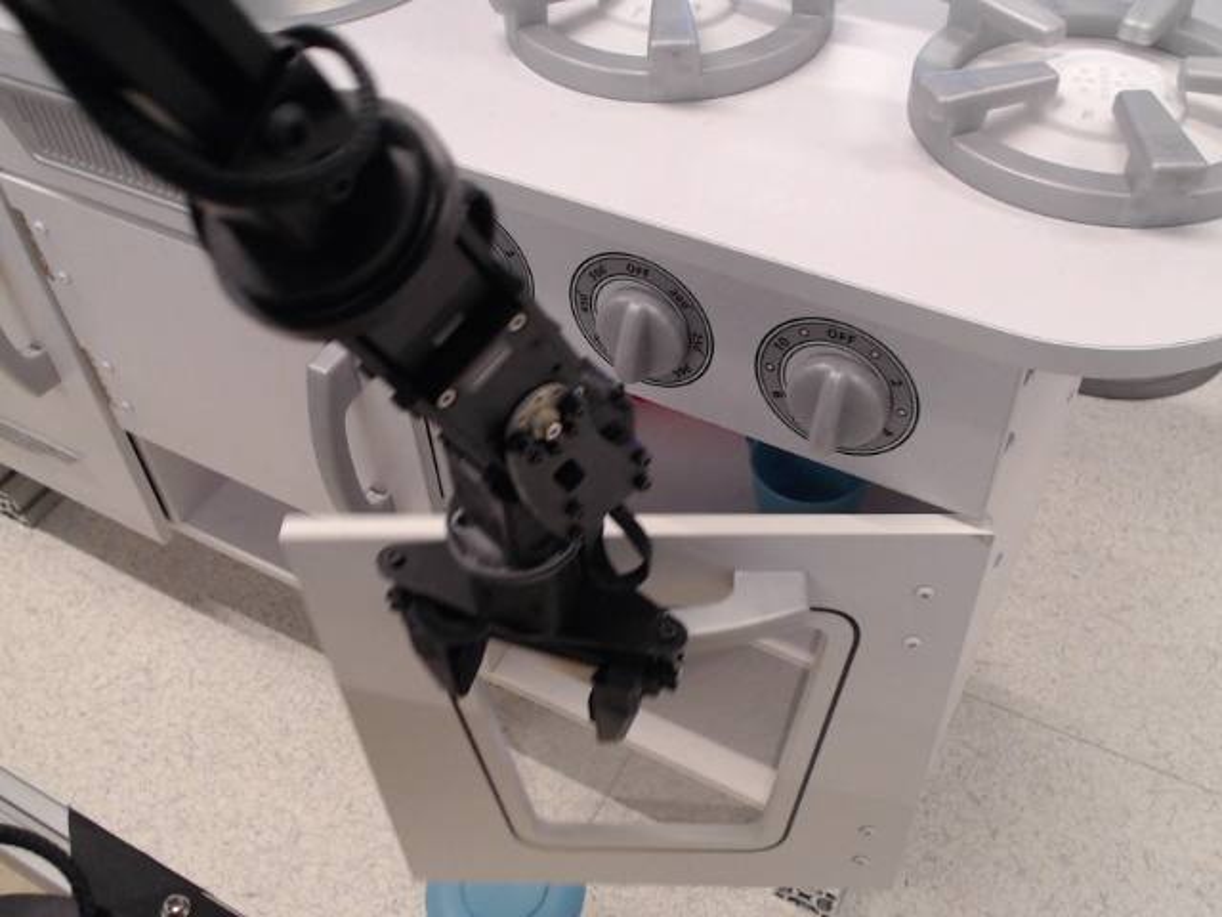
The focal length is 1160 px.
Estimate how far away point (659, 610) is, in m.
0.363
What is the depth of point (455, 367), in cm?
24.4
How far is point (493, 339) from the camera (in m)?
0.244
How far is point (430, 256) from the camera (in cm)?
20.3
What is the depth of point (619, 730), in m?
0.392
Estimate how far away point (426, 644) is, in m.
0.386
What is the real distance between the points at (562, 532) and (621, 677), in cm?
7.7
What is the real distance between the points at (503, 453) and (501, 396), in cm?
2.1
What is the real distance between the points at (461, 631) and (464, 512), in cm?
8.1
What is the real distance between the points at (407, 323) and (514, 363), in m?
0.030
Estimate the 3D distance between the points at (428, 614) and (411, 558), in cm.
2.0
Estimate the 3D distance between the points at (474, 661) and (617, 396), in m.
0.151
